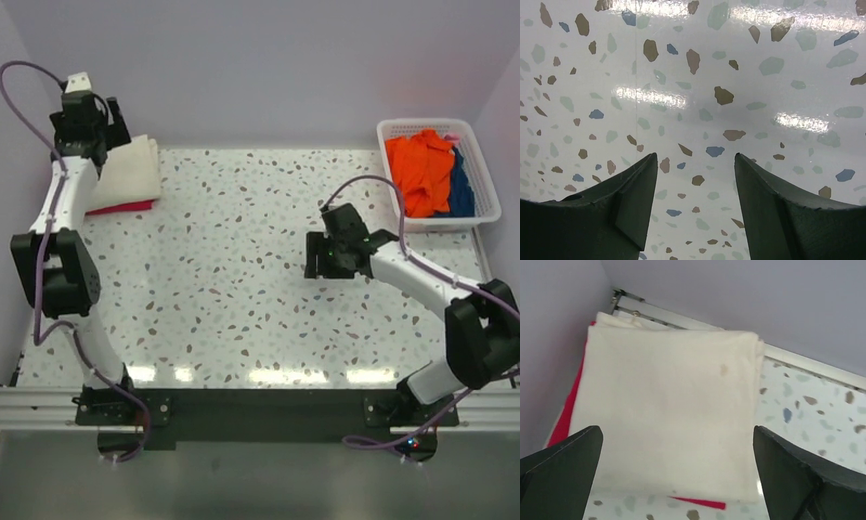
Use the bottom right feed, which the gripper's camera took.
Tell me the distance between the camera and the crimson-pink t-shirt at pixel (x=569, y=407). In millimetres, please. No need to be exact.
About 325 mm.
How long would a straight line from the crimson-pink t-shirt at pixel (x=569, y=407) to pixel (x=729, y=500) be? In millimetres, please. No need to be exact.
About 227 mm.
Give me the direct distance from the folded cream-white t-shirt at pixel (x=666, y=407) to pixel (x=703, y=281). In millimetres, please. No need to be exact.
About 169 mm.
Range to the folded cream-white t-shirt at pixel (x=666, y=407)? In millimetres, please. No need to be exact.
About 326 mm.
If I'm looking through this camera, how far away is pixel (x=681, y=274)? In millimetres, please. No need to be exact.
About 337 mm.
